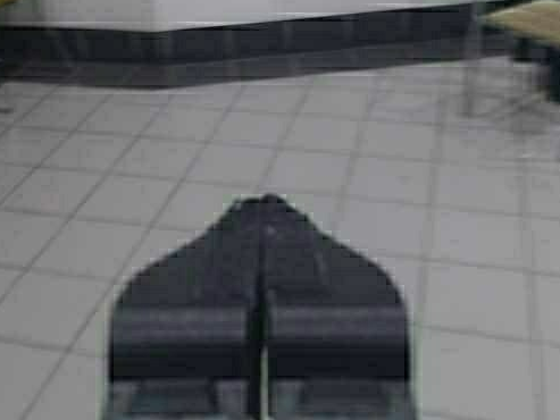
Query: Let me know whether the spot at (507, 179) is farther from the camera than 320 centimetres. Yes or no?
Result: No
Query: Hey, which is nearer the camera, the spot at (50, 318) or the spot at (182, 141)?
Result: The spot at (50, 318)
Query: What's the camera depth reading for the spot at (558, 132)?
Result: About 242 centimetres
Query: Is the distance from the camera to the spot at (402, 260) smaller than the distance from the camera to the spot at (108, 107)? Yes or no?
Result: Yes
